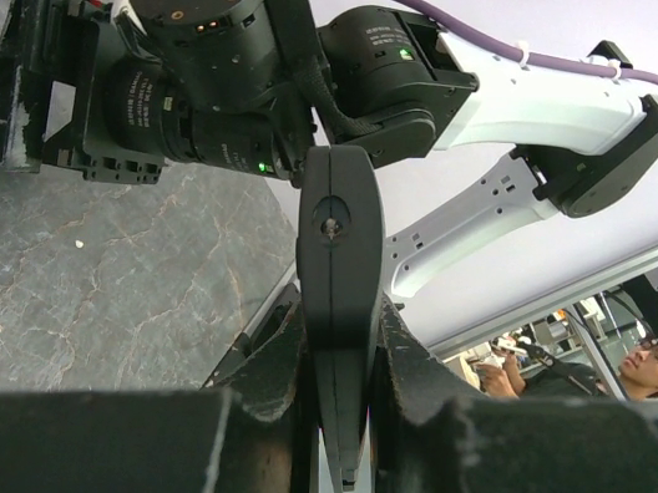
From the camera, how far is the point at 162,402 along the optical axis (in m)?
0.035

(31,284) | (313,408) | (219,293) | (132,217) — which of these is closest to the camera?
(313,408)

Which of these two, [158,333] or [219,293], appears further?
[219,293]

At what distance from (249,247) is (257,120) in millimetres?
401

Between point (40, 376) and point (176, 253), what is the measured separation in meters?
0.200

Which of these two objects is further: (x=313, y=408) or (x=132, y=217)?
(x=132, y=217)

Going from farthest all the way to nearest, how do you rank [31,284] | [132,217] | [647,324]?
[647,324] → [132,217] → [31,284]

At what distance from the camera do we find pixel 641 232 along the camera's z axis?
795 millimetres

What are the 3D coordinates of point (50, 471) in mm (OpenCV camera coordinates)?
(-18, 14, 32)

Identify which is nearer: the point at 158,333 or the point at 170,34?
the point at 170,34

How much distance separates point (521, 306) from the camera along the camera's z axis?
0.859 m

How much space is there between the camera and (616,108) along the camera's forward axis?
336 millimetres

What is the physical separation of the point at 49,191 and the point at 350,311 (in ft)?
1.191

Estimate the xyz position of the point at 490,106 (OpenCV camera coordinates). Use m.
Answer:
(0.098, -0.085, 0.290)

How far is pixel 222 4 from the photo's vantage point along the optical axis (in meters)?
0.182

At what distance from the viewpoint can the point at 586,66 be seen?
0.330m

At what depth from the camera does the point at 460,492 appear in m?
0.036

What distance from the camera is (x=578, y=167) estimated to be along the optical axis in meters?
0.396

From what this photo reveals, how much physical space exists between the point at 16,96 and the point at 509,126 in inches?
11.19

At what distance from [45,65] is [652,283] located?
1.053 meters

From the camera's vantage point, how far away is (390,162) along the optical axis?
0.267 meters

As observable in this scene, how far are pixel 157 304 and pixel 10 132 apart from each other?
197 millimetres

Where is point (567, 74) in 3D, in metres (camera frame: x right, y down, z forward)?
(0.162, -0.117, 0.320)
